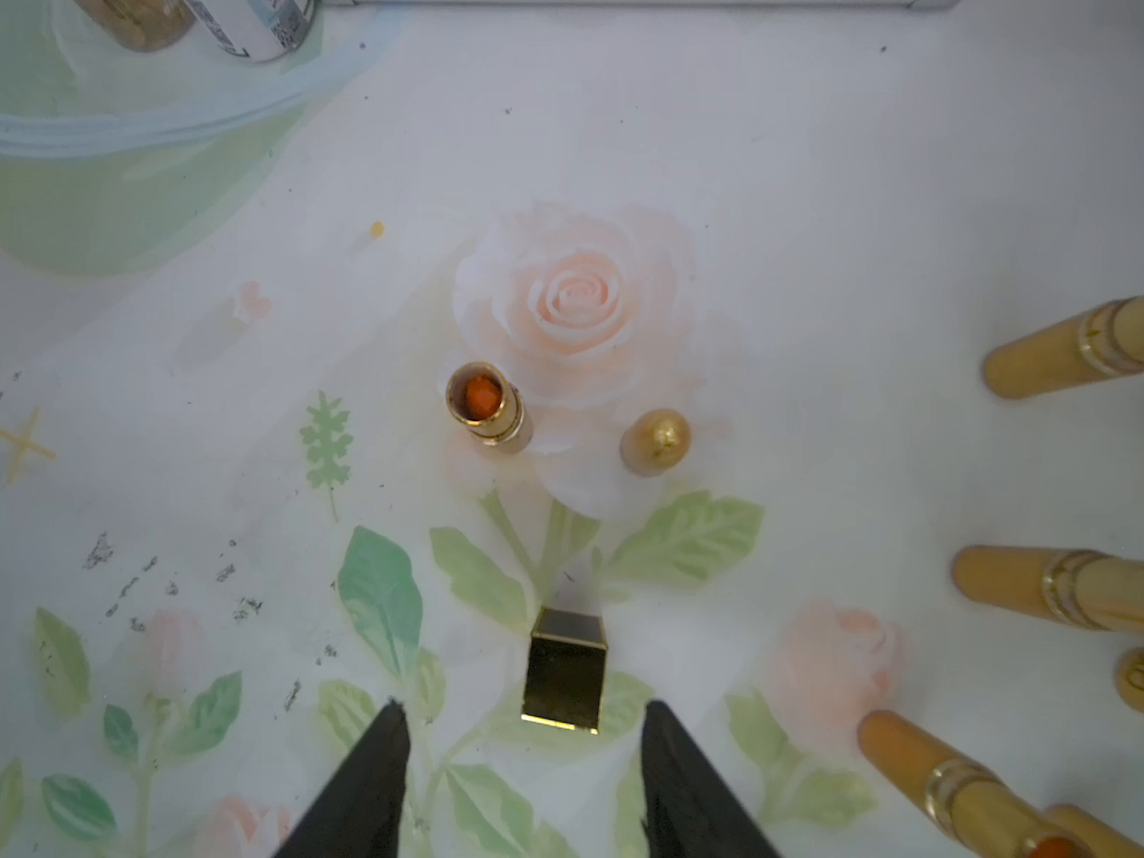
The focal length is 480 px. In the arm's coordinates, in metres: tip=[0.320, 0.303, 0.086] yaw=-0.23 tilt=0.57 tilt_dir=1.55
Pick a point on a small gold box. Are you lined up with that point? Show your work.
Small gold box: pixel (566, 663)
Going straight down, the gripper lands at: (546, 653)
Offset right in the picture: about 0.006 m
Offset up in the picture: about -0.003 m
Picture right, in the arm's axes = (cos(yaw), sin(yaw)) = (cos(-0.23), sin(-0.23)) = (0.974, -0.228)
Picture up, in the arm's axes = (-sin(yaw), cos(yaw)) = (0.228, 0.974)
Move = offset right * picture right + offset up * picture up = 0.006 * (0.974, -0.228) + (-0.003) * (0.228, 0.974) = (0.005, -0.004) m
Target = tip + move = (0.320, 0.303) + (0.005, -0.004) = (0.325, 0.299) m
Distance to move = sqrt(0.005^2 + (-0.004)^2) = 0.006 m
Lined up (within 0.02 m)? 0.006 < 0.02, so yes
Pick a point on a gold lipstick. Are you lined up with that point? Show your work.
Gold lipstick: pixel (1076, 588)
Going straight down, the gripper lands at: (546, 653)
Offset right in the picture: about 0.135 m
Offset up in the picture: about 0.020 m
Picture right, in the arm's axes = (cos(yaw), sin(yaw)) = (cos(-0.23), sin(-0.23)) = (0.974, -0.228)
Picture up, in the arm's axes = (-sin(yaw), cos(yaw)) = (0.228, 0.974)
Move = offset right * picture right + offset up * picture up = 0.135 * (0.974, -0.228) + 0.020 * (0.228, 0.974) = (0.136, -0.011) m
Target = tip + move = (0.320, 0.303) + (0.136, -0.011) = (0.456, 0.292) m
Distance to move = sqrt(0.136^2 + (-0.011)^2) = 0.136 m
Lined up (within 0.02 m)? 0.136 >= 0.02, so no
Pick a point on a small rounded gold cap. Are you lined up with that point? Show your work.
Small rounded gold cap: pixel (657, 442)
Going straight down, the gripper lands at: (546, 653)
Offset right in the picture: about 0.032 m
Offset up in the picture: about 0.056 m
Picture right, in the arm's axes = (cos(yaw), sin(yaw)) = (cos(-0.23), sin(-0.23)) = (0.974, -0.228)
Picture up, in the arm's axes = (-sin(yaw), cos(yaw)) = (0.228, 0.974)
Move = offset right * picture right + offset up * picture up = 0.032 * (0.974, -0.228) + 0.056 * (0.228, 0.974) = (0.044, 0.047) m
Target = tip + move = (0.320, 0.303) + (0.044, 0.047) = (0.364, 0.350) m
Distance to move = sqrt(0.044^2 + 0.047^2) = 0.064 m
Lined up (within 0.02 m)? 0.064 >= 0.02, so no
